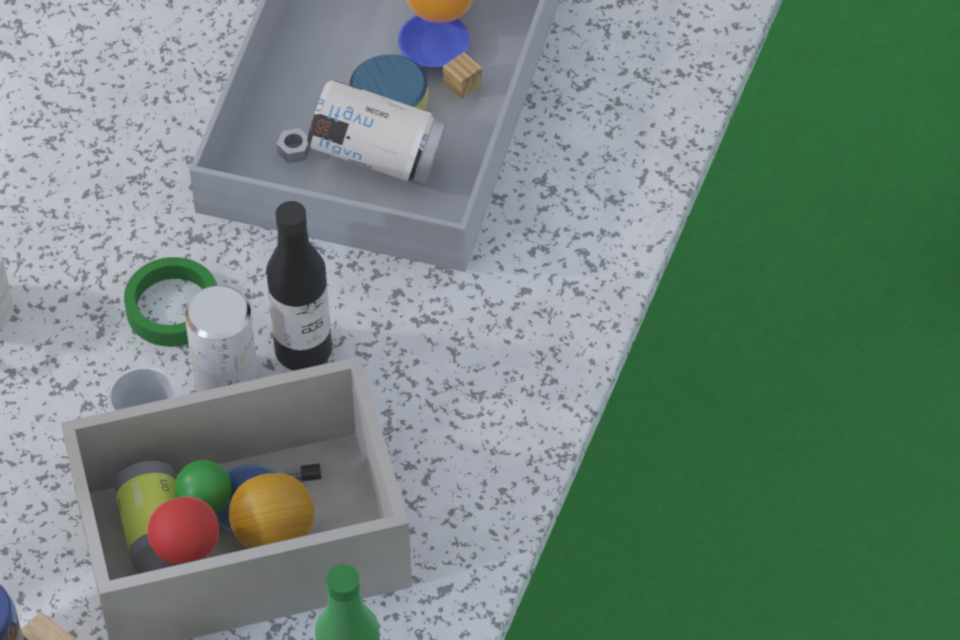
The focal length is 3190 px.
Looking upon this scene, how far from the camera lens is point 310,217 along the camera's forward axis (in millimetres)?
3355

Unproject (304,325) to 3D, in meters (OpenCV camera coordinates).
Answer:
(-0.177, 0.006, 3.220)

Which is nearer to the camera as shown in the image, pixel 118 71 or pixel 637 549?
pixel 118 71

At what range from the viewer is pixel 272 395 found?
10.317 ft

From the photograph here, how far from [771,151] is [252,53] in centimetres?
103.1

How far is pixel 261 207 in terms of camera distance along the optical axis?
11.040 ft

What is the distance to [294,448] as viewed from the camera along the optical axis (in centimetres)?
322.8

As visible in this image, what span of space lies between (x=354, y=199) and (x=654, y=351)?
78.8 cm

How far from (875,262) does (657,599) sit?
59.0cm

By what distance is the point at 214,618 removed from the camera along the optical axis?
3086mm

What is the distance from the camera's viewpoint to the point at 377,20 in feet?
11.668

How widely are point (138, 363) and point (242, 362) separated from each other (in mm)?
139

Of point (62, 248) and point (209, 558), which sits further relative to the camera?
point (62, 248)

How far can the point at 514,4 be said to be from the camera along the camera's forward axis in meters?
3.569

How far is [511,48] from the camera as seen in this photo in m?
3.531

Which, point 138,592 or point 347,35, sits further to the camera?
point 347,35

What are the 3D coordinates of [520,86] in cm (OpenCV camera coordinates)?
(4.4, -25.2, 344.3)
